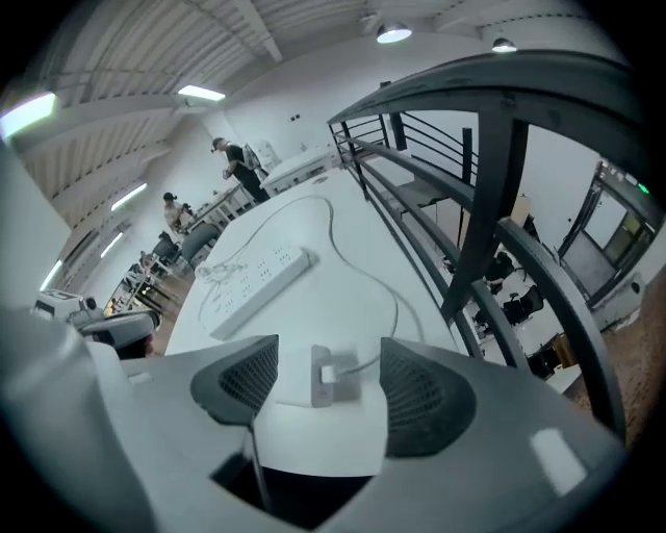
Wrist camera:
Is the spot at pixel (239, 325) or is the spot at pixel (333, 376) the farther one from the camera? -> The spot at pixel (239, 325).
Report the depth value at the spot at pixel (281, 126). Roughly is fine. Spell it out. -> One hundred four inches.
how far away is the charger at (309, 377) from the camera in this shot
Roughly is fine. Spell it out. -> Four inches.
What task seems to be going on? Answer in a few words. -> Handling a plugged-in white charger
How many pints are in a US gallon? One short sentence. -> There are 8 pints in a US gallon.
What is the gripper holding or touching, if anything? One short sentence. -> The gripper's jaws are on either side of a white charger with a cable, but it's unclear whether they are touching it.
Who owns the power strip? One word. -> Unknown
